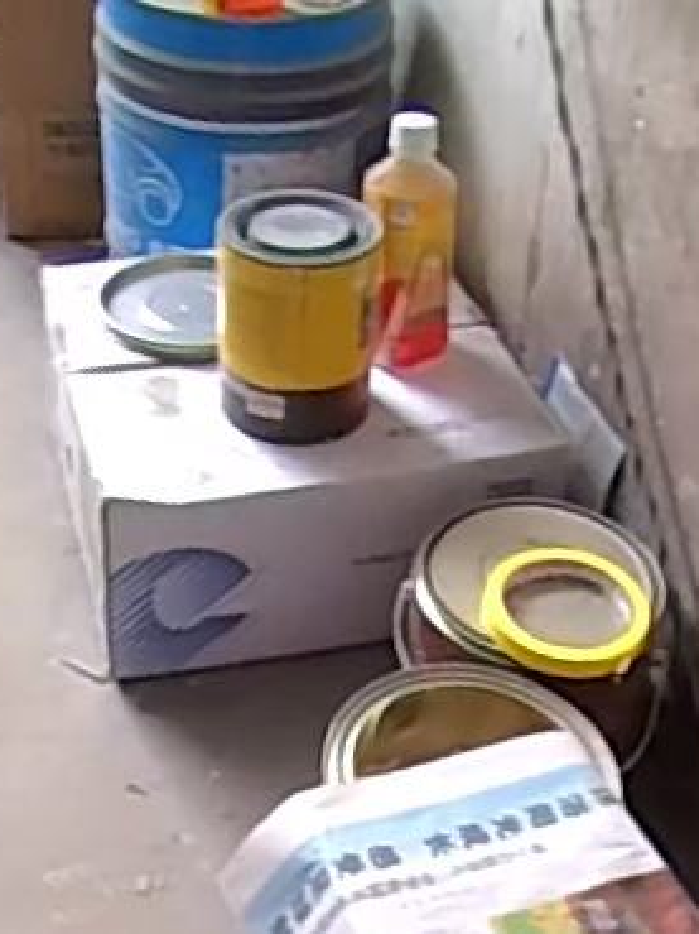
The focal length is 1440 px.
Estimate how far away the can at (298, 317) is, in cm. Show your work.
Opposite edges: (298, 188), (298, 444)
Actual size ≈ 17.8 cm
Apparent size = 444 − 188 = 256 px
Distance = focal length × actual size ÷ apparent size = 1440 × 17.8 ÷ 256 = 100.1 cm
